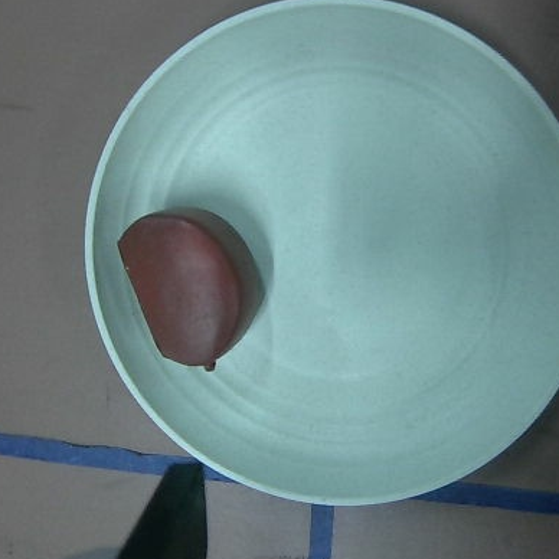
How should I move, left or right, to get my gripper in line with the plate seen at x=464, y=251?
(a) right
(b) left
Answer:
(a)
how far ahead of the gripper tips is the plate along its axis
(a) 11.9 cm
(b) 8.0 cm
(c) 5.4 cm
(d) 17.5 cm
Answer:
(a)
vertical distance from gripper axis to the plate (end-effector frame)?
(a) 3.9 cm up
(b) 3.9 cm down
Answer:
(a)
